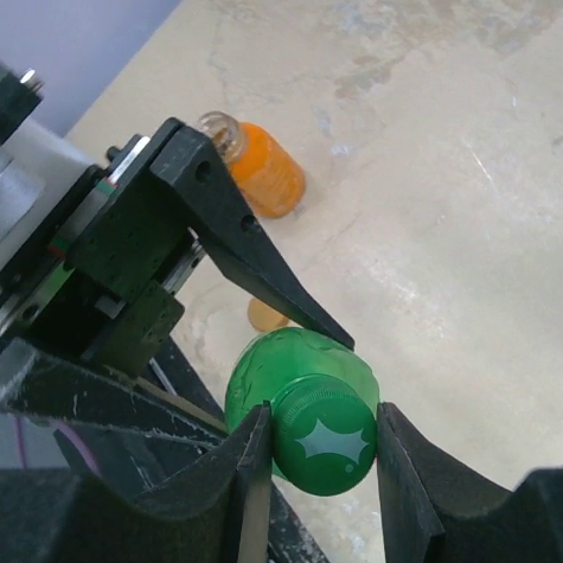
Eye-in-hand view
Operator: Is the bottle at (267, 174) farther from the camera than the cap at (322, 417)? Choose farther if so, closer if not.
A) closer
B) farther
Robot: B
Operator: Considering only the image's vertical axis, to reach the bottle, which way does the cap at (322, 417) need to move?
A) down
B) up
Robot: B
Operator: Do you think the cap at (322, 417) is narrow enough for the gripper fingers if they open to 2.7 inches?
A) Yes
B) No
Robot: A
